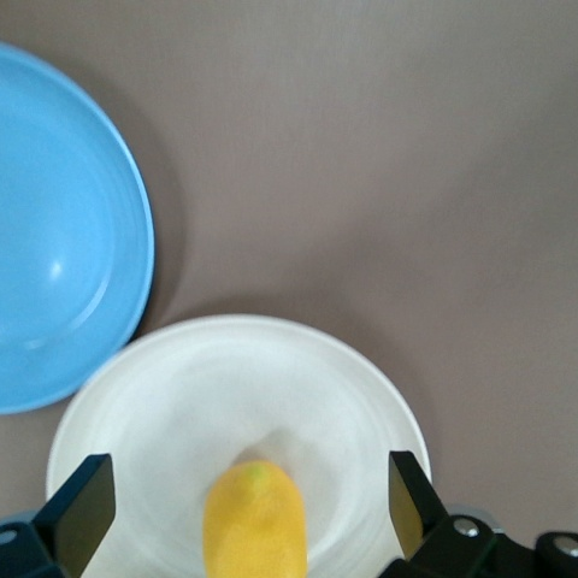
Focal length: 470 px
(1) Fingertips: closer than 10 inches to the plate at <23, 228>? (Y/N)
Solution: Y
(2) Looking down the gripper's axis, how far ahead of the tips is the lemon in inches? Say it as you would aloud.
Solution: Two inches
